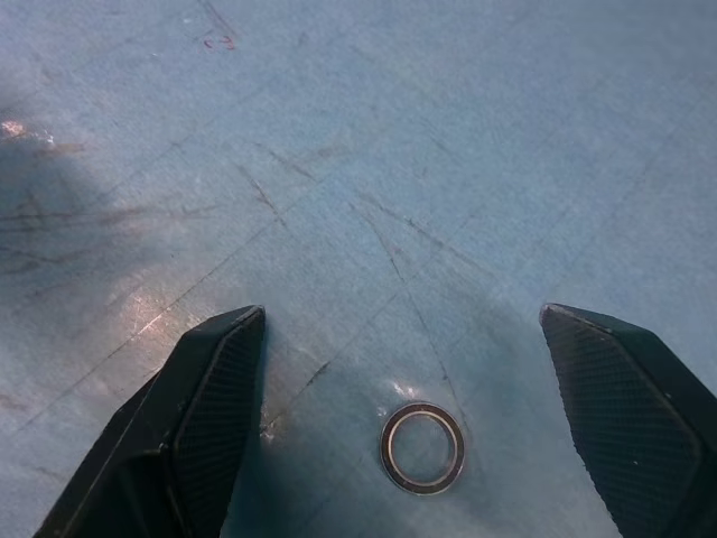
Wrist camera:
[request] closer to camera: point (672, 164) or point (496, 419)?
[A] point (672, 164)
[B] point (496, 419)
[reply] [B] point (496, 419)
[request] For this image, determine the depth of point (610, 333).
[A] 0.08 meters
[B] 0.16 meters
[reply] [A] 0.08 meters
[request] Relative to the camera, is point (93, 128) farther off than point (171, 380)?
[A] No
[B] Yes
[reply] [B] Yes
